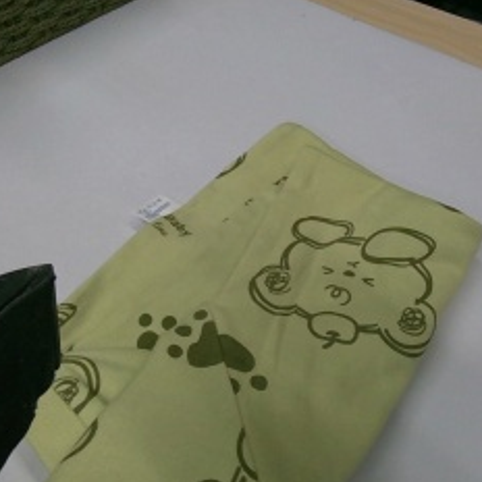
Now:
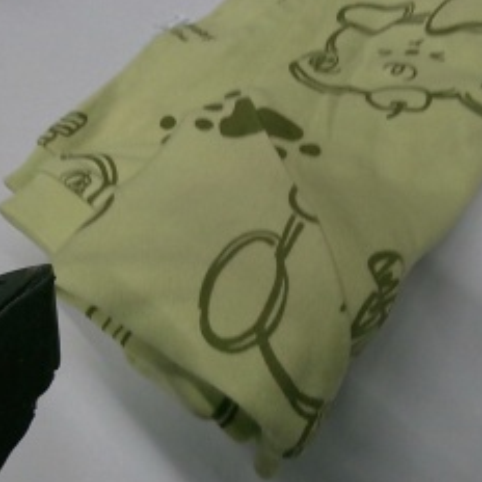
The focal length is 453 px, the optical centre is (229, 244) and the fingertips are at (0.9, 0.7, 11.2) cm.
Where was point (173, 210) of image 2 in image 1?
[145, 447]
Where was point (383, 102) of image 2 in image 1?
[321, 331]
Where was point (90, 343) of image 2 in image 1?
out of view
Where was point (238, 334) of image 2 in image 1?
out of view
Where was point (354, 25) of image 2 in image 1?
[305, 239]
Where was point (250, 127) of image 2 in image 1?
[212, 356]
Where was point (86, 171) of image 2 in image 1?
[74, 379]
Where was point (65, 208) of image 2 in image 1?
[55, 415]
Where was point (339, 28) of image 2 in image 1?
[293, 241]
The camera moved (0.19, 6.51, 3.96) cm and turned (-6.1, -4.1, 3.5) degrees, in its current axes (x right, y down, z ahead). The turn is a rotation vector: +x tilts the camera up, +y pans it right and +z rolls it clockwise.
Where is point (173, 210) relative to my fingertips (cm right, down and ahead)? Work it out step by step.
Same point in image 1: (145, 447)
Lens distortion: small
Without the rotation = (145, 447) rotated by (6.1, 4.1, -3.5) degrees = (191, 393)
Shift in y = 393 − 210 = 183 px
Pixels from centre = 393 − 244 = 149 px
Depth = (focal length × move down − pixels from centre × move ahead) ÷ shift = (453 × 6.51 − 149 × 3.96) ÷ 183 = (2949.03 − 590.04) ÷ 183 = 2358.99 ÷ 183 = 12.9 cm
Right of the camera = (x − centre x) × depth ÷ focal length = (173 − 229) × 12.9 ÷ 453 = -1.6 cm
Down from the camera = (y − centre y) × depth ÷ focal length = (210 − 244) × 12.9 ÷ 453 = -1.0 cm
From the fingertips = (right, down, depth) − fingertips = (-1.6, -1.0, 12.9) − (0.9, 0.7, 11.2) = (-2.5, -1.7, 1.7) cm
If I closed now, would that point be between the fingertips? no
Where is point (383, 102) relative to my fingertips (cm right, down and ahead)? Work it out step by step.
Same point in image 1: (321, 331)
Lens distortion: small
Without the rotation = (321, 331) rotated by (6.1, 4.1, -3.5) degrees = (357, 276)
Shift in y = 276 − 102 = 174 px
Pixels from centre = 276 − 244 = 32 px
Depth = (focal length × move down − pixels from centre × move ahead) ÷ shift = (453 × 6.51 − 32 × 3.96) ÷ 174 = (2949.03 − 126.72) ÷ 174 = 2822.31 ÷ 174 = 16.2 cm
Right of the camera = (x − centre x) × depth ÷ focal length = (383 − 229) × 16.2 ÷ 453 = 5.5 cm
Down from the camera = (y − centre y) × depth ÷ focal length = (102 − 244) × 16.2 ÷ 453 = -5.1 cm
From the fingertips = (right, down, depth) − fingertips = (5.5, -5.1, 16.2) − (0.9, 0.7, 11.2) = (4.6, -5.8, 5.0) cm
If I closed now, would that point be between the fingertips? no
